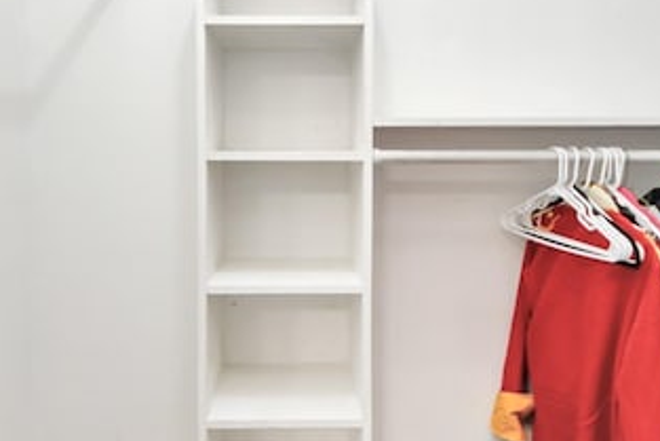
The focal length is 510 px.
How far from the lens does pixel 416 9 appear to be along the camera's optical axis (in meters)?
1.61

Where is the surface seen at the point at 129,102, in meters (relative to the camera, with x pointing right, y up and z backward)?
(-0.66, 0.39, -1.56)

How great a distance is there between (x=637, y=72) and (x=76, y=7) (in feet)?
5.95

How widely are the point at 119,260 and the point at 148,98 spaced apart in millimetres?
539

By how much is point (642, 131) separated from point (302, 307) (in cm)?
121

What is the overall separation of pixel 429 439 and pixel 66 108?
1.62 m

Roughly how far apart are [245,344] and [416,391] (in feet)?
1.92

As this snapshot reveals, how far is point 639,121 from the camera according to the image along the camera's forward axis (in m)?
1.41

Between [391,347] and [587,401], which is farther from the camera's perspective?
[391,347]

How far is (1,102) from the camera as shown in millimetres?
1398

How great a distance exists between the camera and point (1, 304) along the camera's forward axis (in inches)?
57.6

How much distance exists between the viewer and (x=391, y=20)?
5.28 ft

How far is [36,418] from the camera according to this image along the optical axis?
1686 mm

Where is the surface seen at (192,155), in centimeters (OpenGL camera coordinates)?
(-45, 22, -160)

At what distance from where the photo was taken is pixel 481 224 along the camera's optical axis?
1727mm

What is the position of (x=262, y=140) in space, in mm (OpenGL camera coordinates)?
(-229, 268, -1620)

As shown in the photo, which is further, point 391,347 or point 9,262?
point 391,347

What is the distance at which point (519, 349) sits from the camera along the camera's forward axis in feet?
5.38

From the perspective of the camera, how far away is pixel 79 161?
1.58m

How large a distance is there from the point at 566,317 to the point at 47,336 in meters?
1.57
